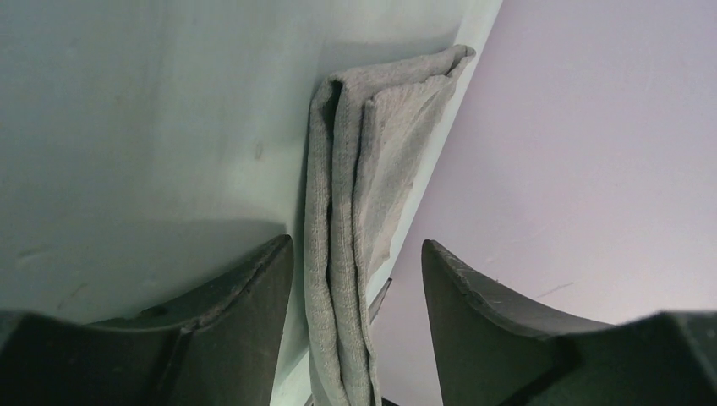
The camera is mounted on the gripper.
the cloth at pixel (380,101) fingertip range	6cm
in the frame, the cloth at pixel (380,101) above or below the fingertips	above
